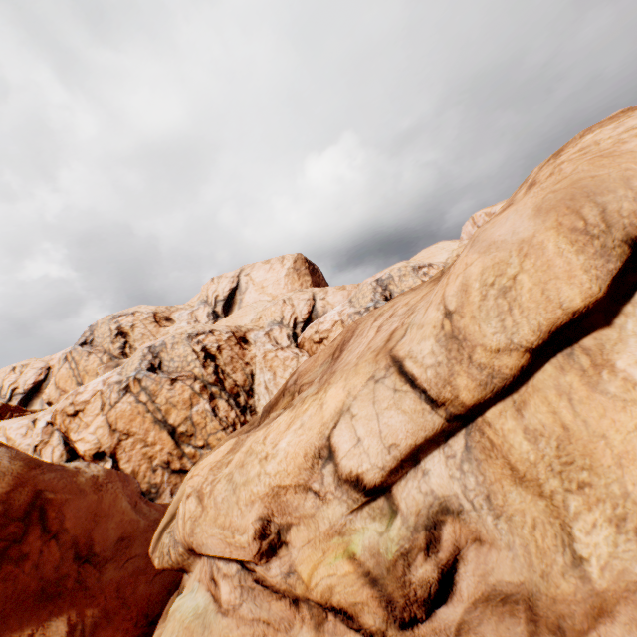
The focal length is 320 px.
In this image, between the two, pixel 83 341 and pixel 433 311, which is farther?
pixel 83 341

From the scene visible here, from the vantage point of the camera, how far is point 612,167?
569 cm

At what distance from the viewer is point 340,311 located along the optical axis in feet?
140

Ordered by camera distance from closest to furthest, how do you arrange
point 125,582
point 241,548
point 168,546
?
point 241,548
point 168,546
point 125,582

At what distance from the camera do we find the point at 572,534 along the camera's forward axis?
4645 millimetres

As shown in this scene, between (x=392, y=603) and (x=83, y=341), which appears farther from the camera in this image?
(x=83, y=341)

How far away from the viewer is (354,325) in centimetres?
1127

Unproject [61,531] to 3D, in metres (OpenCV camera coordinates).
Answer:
(-8.86, 7.35, 10.97)

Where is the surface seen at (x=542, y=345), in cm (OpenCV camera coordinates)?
(391, 48, 555)

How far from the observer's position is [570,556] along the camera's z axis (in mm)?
4574

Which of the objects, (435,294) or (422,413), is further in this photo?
(435,294)

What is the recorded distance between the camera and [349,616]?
6.29 meters

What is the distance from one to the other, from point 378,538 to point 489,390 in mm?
3474

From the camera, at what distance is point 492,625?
5246 millimetres

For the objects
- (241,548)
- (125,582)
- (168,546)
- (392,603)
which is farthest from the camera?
(125,582)

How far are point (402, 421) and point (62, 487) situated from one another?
42.5 ft

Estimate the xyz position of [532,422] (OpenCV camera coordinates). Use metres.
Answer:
(3.61, 1.75, 5.36)

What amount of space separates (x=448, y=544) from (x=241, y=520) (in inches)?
166

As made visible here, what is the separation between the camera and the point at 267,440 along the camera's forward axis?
287 inches

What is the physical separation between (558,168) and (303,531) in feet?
30.4

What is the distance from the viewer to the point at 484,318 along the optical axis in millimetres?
5945

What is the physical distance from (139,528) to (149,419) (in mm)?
20214

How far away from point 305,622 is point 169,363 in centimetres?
3209
